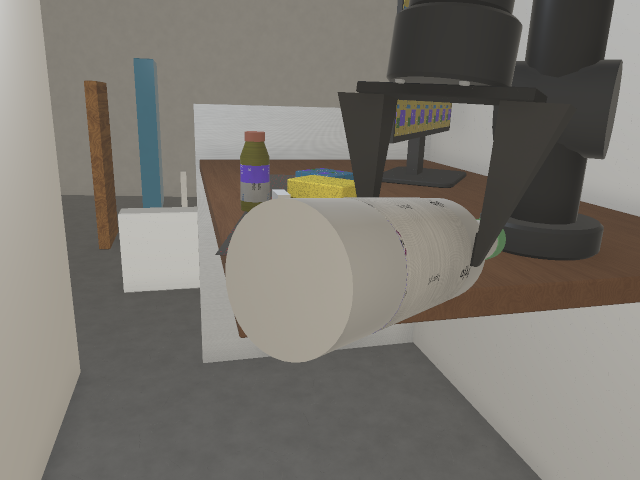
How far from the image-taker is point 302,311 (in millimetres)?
178

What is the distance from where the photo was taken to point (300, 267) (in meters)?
0.18

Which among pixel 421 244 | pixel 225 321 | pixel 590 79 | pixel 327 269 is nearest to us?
pixel 327 269

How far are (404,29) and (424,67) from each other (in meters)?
0.02

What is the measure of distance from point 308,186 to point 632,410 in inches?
25.96

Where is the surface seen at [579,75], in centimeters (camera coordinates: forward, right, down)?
(52.3, 27.1, -17.2)

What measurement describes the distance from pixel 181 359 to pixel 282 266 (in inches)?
56.38

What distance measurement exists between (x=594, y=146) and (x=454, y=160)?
0.85 meters

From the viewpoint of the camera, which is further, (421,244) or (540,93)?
(540,93)

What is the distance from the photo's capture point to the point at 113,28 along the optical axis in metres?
3.57

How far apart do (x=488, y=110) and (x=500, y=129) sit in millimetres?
1048

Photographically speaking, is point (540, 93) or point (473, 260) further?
point (473, 260)

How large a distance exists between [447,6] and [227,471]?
3.481ft

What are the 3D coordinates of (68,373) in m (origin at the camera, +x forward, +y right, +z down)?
(1.287, -0.646, 0.343)

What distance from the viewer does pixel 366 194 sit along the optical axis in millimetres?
288

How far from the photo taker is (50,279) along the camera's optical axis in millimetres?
1157

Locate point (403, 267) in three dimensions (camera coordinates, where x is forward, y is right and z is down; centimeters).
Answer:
(19.5, 3.2, 1.1)

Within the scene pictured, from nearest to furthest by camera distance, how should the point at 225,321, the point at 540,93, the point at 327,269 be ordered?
the point at 327,269 → the point at 540,93 → the point at 225,321

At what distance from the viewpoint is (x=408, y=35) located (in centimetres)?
23.9

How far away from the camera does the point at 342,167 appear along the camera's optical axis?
4.161ft

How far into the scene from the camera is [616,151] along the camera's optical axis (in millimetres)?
852

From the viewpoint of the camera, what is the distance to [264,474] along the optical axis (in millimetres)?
1060

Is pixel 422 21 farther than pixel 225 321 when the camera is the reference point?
No
